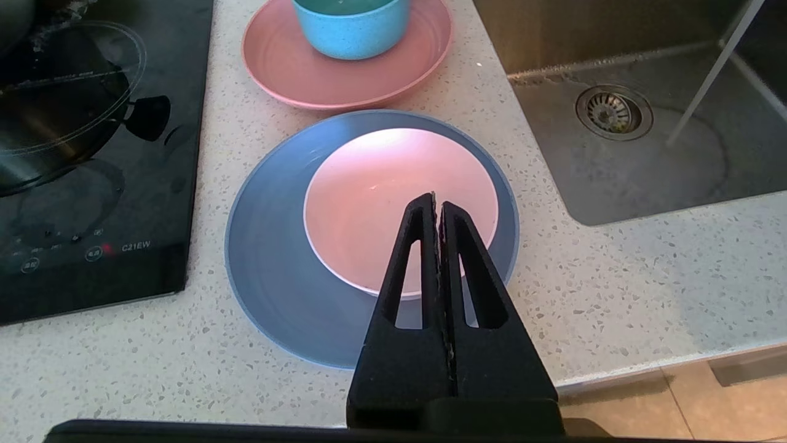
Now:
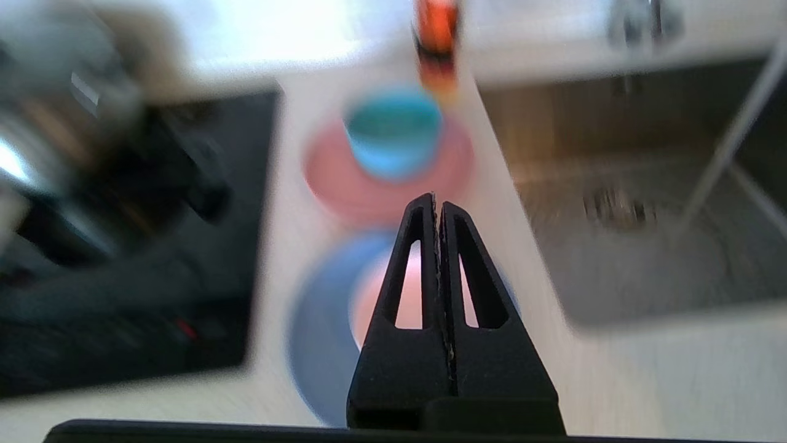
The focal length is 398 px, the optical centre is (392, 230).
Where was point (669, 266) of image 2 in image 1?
[667, 169]
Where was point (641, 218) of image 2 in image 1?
[637, 120]
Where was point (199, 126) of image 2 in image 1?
[116, 16]
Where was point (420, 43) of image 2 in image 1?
out of view
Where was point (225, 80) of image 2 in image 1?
out of view
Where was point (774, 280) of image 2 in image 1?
[777, 178]
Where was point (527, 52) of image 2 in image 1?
out of view
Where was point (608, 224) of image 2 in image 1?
[604, 126]
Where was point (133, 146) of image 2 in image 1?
[31, 41]
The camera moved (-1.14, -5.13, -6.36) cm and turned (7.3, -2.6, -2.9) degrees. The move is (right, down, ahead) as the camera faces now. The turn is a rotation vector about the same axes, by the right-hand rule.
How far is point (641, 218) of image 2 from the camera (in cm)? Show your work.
Same point in image 1: (637, 120)
Lens distortion: small
With the camera's turn undone = (637, 120) rotated by (-7.3, 2.6, 2.9) degrees = (660, 183)
Shift in y = 183 - 218 = -35 px
Pixels from centre = 183 - 230 = -47 px
Depth = (focal length × move down - pixels from centre × move ahead) / shift = (398 × (-5.13) - (-47) × (-6.36)) / (-35) = (-2041.74 - 298.92) / (-35) = -2340.66 / (-35) = 66.9 cm
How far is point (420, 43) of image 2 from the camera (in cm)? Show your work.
Same point in image 1: out of view, so can't triangulate
Depth by eye ≈ 49.6 cm
